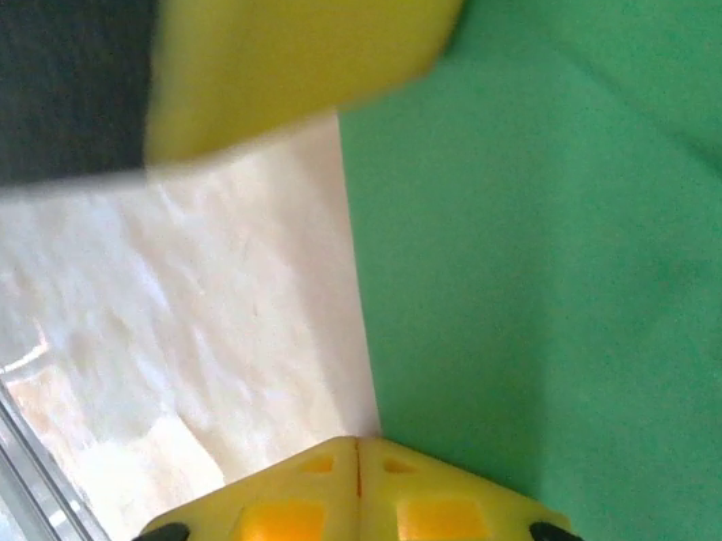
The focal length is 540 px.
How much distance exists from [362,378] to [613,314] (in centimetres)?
4.2

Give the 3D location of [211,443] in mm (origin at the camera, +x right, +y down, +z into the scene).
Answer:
(-35, 40, 124)

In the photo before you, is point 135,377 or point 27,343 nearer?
point 135,377

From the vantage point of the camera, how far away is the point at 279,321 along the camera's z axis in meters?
0.10

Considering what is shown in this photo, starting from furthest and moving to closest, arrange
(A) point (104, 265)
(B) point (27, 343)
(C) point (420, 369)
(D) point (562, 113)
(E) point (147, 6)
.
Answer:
1. (B) point (27, 343)
2. (A) point (104, 265)
3. (C) point (420, 369)
4. (D) point (562, 113)
5. (E) point (147, 6)

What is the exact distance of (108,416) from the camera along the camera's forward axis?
0.16 m

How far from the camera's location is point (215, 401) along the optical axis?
0.391 feet

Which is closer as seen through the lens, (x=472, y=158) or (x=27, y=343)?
(x=472, y=158)

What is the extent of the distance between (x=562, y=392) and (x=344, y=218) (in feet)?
0.13

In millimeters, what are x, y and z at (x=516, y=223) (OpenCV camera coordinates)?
(20, -6, 68)

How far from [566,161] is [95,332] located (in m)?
0.13

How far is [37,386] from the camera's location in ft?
0.61

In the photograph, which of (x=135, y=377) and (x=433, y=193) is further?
(x=135, y=377)

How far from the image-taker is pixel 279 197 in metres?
0.09

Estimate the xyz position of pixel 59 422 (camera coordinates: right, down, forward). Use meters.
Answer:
(-0.104, 0.052, 0.182)

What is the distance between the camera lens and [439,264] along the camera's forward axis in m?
0.08

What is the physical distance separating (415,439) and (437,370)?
0.01 meters

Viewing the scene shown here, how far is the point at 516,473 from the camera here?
0.08 m

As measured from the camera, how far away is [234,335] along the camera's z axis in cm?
10.9

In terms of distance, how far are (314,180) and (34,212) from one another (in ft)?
0.36

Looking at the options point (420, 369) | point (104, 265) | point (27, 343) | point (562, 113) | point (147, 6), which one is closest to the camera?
point (147, 6)

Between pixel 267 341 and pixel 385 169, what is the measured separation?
0.145ft

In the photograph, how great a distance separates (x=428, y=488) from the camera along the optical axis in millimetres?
73
